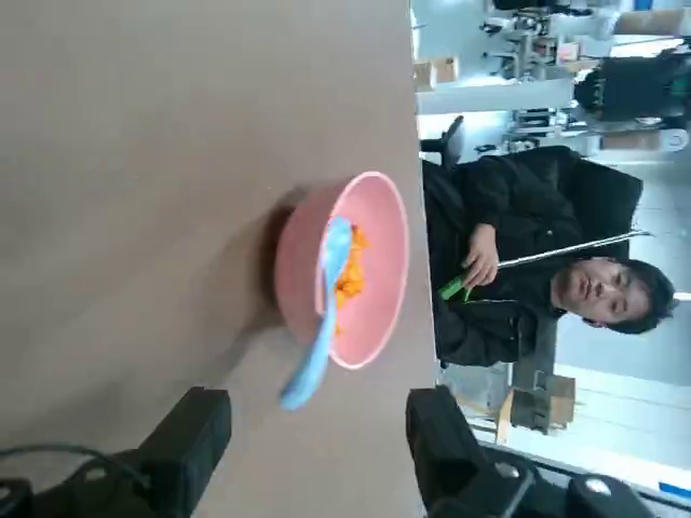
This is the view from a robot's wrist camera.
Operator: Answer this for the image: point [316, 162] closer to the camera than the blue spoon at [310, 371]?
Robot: no
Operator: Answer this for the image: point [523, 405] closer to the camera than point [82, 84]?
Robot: no
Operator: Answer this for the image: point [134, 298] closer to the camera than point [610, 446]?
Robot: yes
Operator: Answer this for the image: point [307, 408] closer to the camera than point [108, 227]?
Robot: no
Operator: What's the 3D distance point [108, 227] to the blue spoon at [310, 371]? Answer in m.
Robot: 0.114 metres
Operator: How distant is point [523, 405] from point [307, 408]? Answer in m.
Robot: 2.836 metres
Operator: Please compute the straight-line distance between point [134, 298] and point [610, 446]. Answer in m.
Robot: 4.879 metres
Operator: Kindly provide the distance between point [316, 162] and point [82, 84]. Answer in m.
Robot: 0.179 metres
